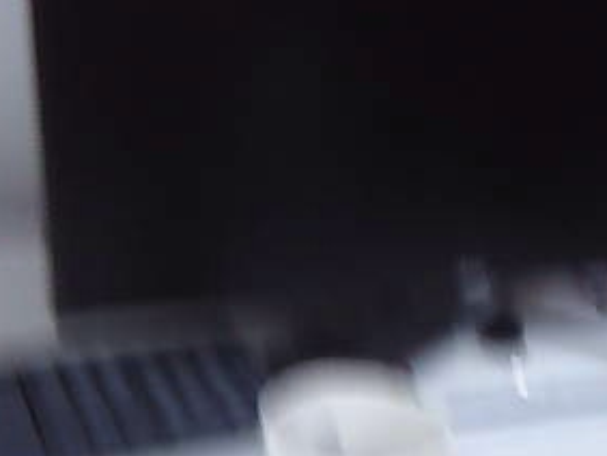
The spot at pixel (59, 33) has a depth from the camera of 50.9 cm.
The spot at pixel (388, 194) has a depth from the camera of 60.8 cm.
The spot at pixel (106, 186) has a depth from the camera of 54.7 cm.
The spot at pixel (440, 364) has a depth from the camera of 69.7 cm.
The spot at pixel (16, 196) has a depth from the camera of 71.7 cm.
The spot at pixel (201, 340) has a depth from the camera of 65.5 cm.
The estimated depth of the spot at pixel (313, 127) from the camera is 57.4 cm.
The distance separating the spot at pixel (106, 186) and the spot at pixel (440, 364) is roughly 28.2 cm.
